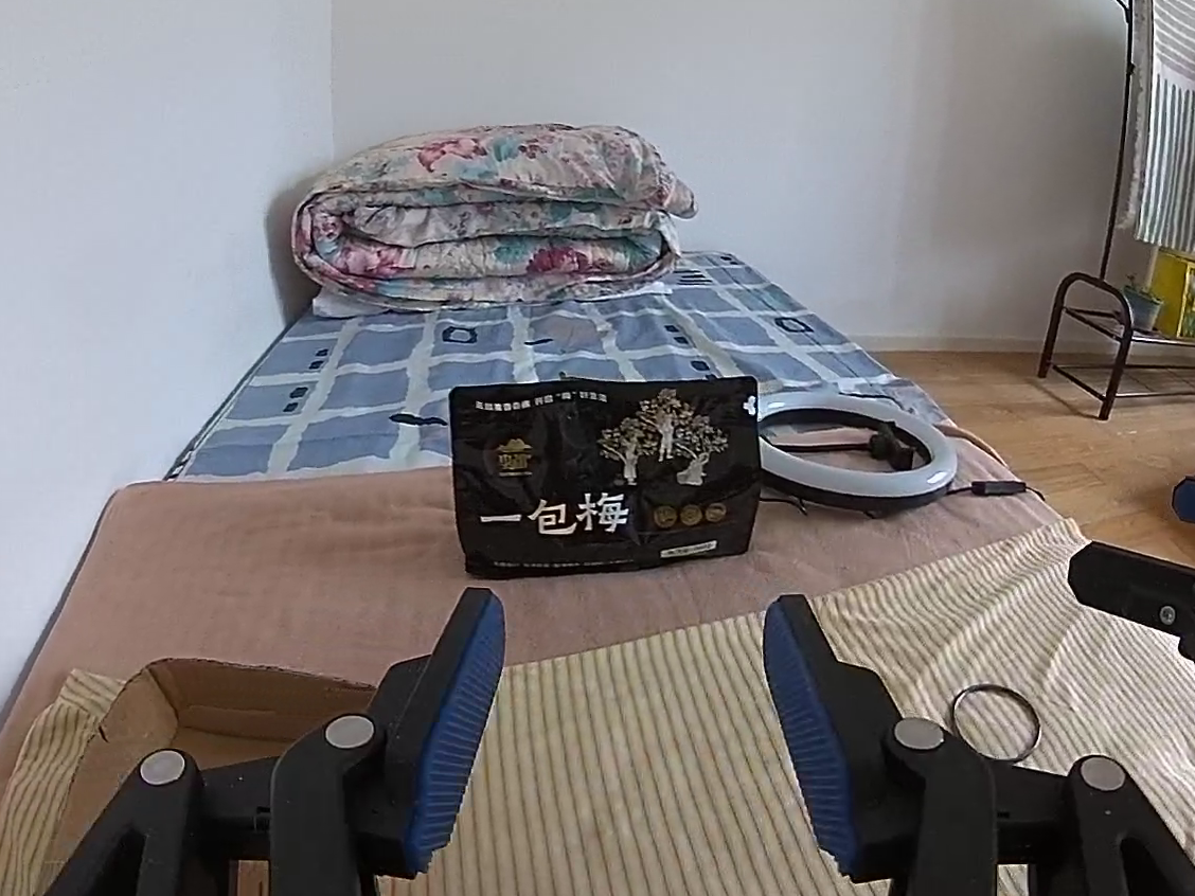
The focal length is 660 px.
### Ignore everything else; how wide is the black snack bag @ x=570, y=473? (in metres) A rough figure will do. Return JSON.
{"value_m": 0.15}

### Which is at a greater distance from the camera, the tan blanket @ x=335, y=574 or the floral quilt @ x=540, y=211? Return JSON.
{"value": "floral quilt"}

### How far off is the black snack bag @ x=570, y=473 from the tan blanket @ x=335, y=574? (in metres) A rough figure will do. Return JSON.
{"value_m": 0.22}

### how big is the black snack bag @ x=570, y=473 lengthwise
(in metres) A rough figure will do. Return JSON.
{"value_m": 0.24}

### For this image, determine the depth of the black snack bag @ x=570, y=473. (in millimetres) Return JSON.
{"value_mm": 489}

